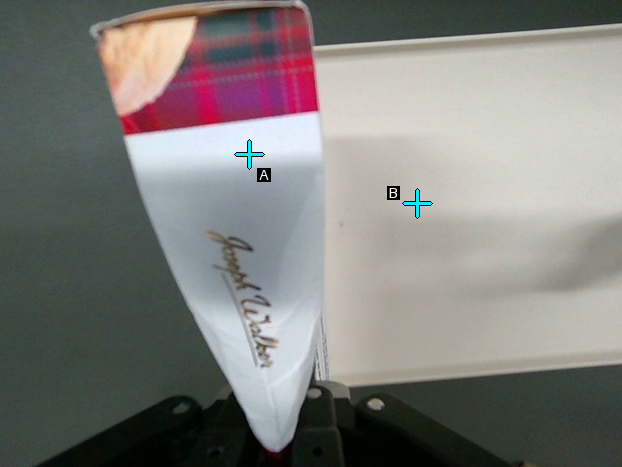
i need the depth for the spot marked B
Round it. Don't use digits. Thirty centimetres
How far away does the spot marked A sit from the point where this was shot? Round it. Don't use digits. Eight centimetres
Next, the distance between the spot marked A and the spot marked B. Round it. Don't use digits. Twenty-four centimetres
